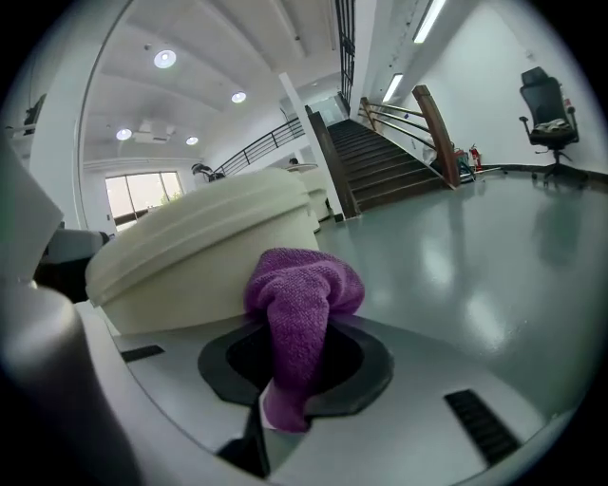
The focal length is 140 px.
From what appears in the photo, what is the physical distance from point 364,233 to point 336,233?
28.1 centimetres

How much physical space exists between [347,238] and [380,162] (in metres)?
1.816

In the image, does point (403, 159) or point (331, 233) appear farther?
point (403, 159)

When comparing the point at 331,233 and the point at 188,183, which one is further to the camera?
the point at 188,183

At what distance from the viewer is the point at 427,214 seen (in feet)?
2.868

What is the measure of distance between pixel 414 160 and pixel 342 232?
177.0 cm

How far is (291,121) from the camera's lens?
471.9 centimetres

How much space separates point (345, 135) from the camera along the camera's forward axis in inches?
129.52

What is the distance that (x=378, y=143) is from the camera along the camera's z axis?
2.344 meters

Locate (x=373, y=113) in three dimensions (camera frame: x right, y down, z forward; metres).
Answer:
(1.632, -2.905, 2.452)

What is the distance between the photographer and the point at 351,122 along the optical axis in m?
3.774

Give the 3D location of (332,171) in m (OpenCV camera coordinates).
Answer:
(0.339, -0.768, 1.501)

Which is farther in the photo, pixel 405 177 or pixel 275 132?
pixel 275 132

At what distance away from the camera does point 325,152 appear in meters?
1.448

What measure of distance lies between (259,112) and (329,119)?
3203 mm

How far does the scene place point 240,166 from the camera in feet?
18.803

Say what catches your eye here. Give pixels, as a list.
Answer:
- cloth (302, 304)
- bin (199, 261)

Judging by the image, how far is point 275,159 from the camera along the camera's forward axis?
5315mm
